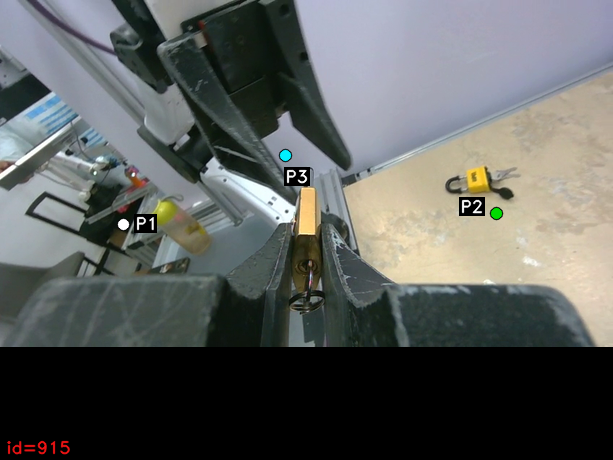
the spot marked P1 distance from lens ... 1.675 m.
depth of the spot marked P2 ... 0.539 m.
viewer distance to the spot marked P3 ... 0.798 m.
